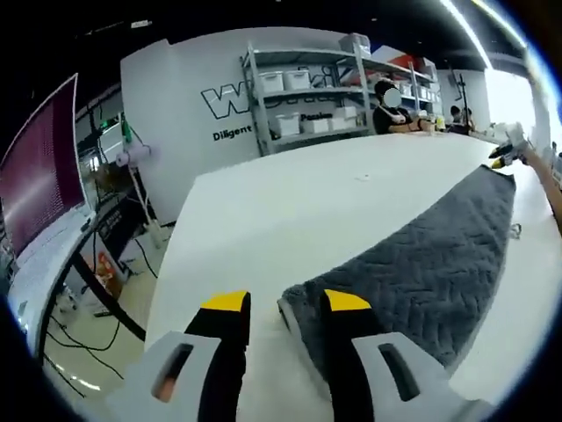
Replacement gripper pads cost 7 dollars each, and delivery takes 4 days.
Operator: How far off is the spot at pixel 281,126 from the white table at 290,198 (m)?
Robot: 1.94 meters
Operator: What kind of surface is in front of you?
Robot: a white tabletop
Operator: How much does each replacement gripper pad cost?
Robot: 7 dollars
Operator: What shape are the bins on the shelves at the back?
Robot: roughly rectangular, box-shaped
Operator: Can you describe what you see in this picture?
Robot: A gripper with yellow-tipped black fingers is at the edge of a dark grey quilted cloth on a white table, with metal shelves holding white bins and people in the background.
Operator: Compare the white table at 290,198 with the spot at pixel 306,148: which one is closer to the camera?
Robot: the white table at 290,198
